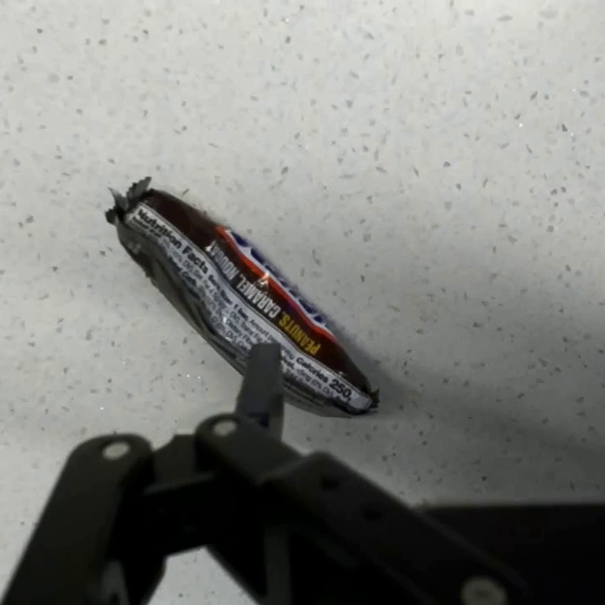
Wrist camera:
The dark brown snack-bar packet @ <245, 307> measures 3.8 centimetres across.
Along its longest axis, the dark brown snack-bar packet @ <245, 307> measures 11.7 centimetres.
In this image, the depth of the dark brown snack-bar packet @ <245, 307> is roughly 23.4 centimetres.
